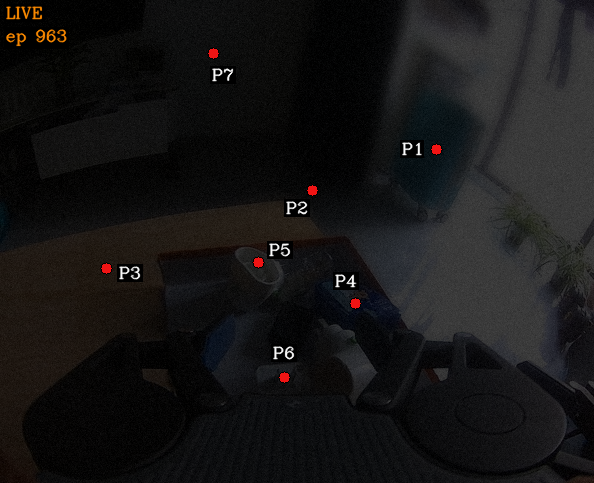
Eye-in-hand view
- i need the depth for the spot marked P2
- It's roughly 1216 millimeters from the lens.
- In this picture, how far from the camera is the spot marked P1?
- That's 1032 millimeters.
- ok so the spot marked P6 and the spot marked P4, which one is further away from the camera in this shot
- The more distant is the spot marked P4.
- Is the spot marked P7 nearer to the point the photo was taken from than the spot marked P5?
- no
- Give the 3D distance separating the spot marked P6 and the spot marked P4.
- Around 94 millimeters, point to point.
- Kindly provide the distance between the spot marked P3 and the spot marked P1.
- It's about 1223 millimeters.
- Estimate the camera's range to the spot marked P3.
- I'd say 273 millimeters.
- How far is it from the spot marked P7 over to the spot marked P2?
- Around 843 millimeters, point to point.
